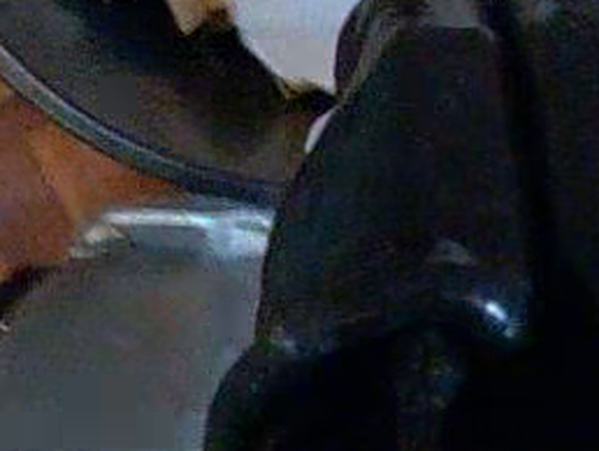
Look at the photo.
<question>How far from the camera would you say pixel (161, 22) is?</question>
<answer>~41.0 cm</answer>
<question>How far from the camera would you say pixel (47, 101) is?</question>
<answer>~31.7 cm</answer>
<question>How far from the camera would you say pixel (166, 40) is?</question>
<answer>~40.3 cm</answer>
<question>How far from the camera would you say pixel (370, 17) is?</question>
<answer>~7.7 cm</answer>
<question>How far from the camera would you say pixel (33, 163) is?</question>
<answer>~60.7 cm</answer>
